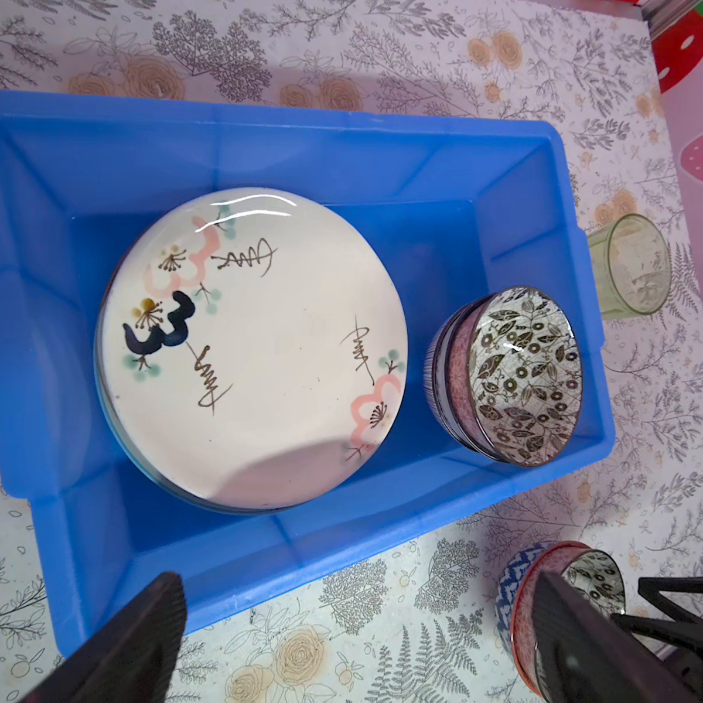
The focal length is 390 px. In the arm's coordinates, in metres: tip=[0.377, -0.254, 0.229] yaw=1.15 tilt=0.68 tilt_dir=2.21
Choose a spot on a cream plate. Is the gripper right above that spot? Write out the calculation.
Cream plate: at (251, 330)
Going straight down, the gripper lands at: (257, 482)
Error right in the image ≈ -0.007 m
Error up in the image ≈ 0.096 m
Image right, in the arm's axes = (cos(yaw), sin(yaw)) = (cos(1.15), sin(1.15)) = (0.408, 0.913)
Image up, in the arm's axes = (-sin(yaw), cos(yaw)) = (-0.913, 0.408)
Move = error right × image right + error up × image up = -0.007 × (0.408, 0.913) + 0.096 × (-0.913, 0.408) = (-0.091, 0.033) m
Target = tip + move = (0.377, -0.254) + (-0.091, 0.033) = (0.286, -0.221) m
Distance to move = √((-0.091)² + 0.033²) = 0.097 m
Lined up (within 0.02 m)? 0.097 ≥ 0.02, so no
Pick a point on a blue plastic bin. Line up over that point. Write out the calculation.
Blue plastic bin: at (450, 191)
Going straight down, the gripper lands at: (257, 482)
Error right in the image ≈ 0.166 m
Error up in the image ≈ 0.229 m
Image right, in the arm's axes = (cos(yaw), sin(yaw)) = (cos(1.15), sin(1.15)) = (0.408, 0.913)
Image up, in the arm's axes = (-sin(yaw), cos(yaw)) = (-0.913, 0.408)
Move = error right × image right + error up × image up = 0.166 × (0.408, 0.913) + 0.229 × (-0.913, 0.408) = (-0.141, 0.245) m
Target = tip + move = (0.377, -0.254) + (-0.141, 0.245) = (0.236, -0.009) m
Distance to move = √((-0.141)² + 0.245²) = 0.283 m
Lined up before moving (within 0.02 m)? 0.283 ≥ 0.02, so no
